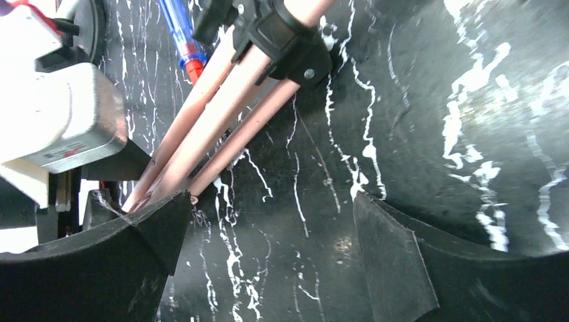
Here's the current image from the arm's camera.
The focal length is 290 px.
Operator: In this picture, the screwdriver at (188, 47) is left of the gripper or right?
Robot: left
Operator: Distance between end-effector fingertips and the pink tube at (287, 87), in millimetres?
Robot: 64 millimetres
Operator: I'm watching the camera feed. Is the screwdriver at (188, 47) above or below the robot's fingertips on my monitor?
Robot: above
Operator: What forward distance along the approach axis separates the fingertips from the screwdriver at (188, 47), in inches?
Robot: 5.9 inches
